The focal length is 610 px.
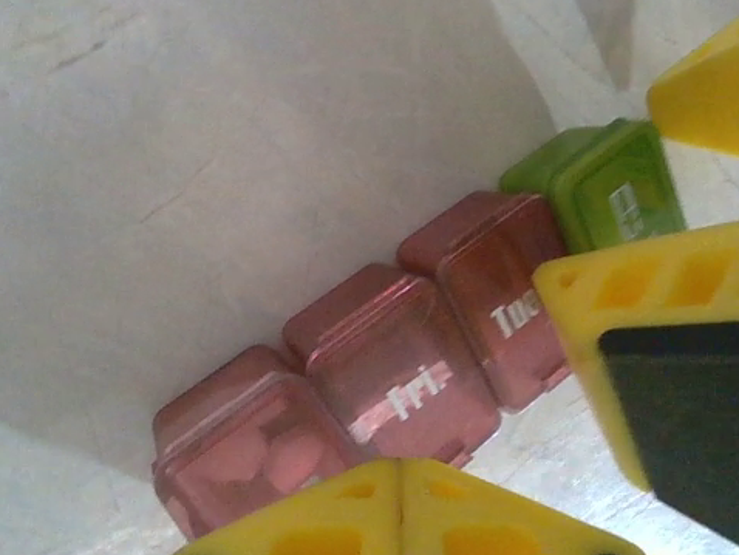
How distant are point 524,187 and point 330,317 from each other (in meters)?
0.049

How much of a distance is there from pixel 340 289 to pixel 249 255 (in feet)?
0.062

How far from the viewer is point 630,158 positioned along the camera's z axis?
11.9 cm

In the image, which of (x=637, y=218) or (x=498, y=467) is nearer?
(x=637, y=218)

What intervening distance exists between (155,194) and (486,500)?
7.4 cm

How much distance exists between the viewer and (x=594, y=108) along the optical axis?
0.145 m

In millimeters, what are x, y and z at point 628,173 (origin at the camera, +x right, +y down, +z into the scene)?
(52, -21, 119)

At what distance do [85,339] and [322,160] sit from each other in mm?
54

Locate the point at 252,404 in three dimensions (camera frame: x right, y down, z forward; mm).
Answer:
(-18, 20, 98)

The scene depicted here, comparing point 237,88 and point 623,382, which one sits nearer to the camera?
point 623,382

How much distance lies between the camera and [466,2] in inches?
4.92

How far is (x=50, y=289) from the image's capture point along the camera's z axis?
10.4 centimetres

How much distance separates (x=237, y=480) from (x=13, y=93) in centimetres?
7.0

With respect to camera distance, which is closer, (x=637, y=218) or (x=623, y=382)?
(x=623, y=382)

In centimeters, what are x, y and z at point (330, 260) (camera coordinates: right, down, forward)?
(-0.8, -0.3, 12.4)

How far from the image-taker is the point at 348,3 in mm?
115

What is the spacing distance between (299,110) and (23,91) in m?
0.045

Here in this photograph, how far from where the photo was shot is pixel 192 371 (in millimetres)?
116

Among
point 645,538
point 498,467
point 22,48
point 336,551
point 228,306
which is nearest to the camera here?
point 336,551

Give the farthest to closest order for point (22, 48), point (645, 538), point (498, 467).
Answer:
point (645, 538), point (498, 467), point (22, 48)

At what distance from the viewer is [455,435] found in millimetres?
116

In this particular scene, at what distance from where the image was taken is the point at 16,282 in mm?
101

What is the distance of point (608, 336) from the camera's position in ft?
0.268
